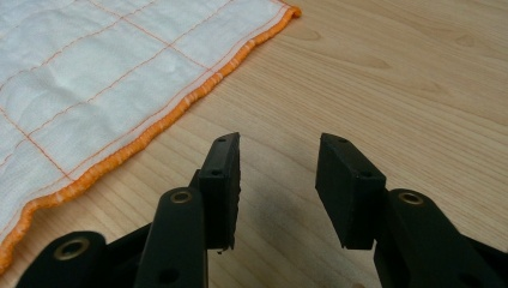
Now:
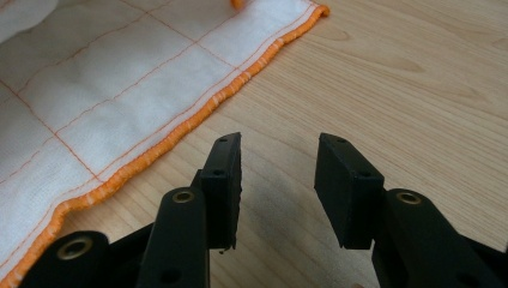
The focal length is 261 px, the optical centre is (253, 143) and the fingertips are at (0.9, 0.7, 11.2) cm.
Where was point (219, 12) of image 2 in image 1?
[193, 16]
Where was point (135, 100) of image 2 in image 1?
[109, 102]
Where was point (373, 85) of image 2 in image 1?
[341, 82]
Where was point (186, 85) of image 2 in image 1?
[159, 87]
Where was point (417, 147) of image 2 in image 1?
[382, 140]
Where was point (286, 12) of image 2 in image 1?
[259, 14]
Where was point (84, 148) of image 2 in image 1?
[56, 148]
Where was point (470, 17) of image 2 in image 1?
[435, 15]
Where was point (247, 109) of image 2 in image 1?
[219, 109]
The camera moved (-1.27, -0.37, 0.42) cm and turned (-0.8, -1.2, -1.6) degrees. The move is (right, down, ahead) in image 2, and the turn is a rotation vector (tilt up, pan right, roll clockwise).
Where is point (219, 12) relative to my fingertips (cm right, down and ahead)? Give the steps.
In image 1: (193, 16)
Lens distortion: small
Without the rotation = (193, 16) rotated by (0.8, 1.2, 1.6) degrees = (202, 10)
Shift in x = 202 − 219 = -17 px
Pixels from centre = 202 − 253 = -51 px
Depth = (focal length × move right − pixels from centre × move ahead) / shift = (261 × (-1.27) − (-51) × 0.42) / (-17) = (-331.47 − (-21.42)) / (-17) = -310.05 / (-17) = 18.2 cm
Right of the camera = (x − centre x) × depth / focal length = (219 − 253) × 18.2 / 261 = -2.4 cm
Down from the camera = (y − centre y) × depth / focal length = (12 − 143) × 18.2 / 261 = -9.1 cm
From the fingertips = (right, down, depth) − fingertips = (-2.4, -9.1, 18.2) − (0.9, 0.7, 11.2) = (-3.3, -9.8, 7.0) cm
If I closed now, would that point be between the fingertips? no
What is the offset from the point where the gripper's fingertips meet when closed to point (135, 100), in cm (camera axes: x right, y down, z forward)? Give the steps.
In image 1: (109, 102)
Lens distortion: small
Without the rotation = (109, 102) rotated by (0.8, 1.2, 1.6) degrees = (117, 95)
Shift in x = 117 − 135 = -18 px
Pixels from centre = 117 − 253 = -136 px
Depth = (focal length × move right − pixels from centre × move ahead) / shift = (261 × (-1.27) − (-136) × 0.42) / (-18) = (-331.47 − (-57.12)) / (-18) = -274.35 / (-18) = 15.2 cm
Right of the camera = (x − centre x) × depth / focal length = (135 − 253) × 15.2 / 261 = -6.9 cm
Down from the camera = (y − centre y) × depth / focal length = (100 − 143) × 15.2 / 261 = -2.5 cm
From the fingertips = (right, down, depth) − fingertips = (-6.9, -2.5, 15.2) − (0.9, 0.7, 11.2) = (-7.8, -3.2, 4.0) cm
If I closed now, would that point be between the fingertips? no
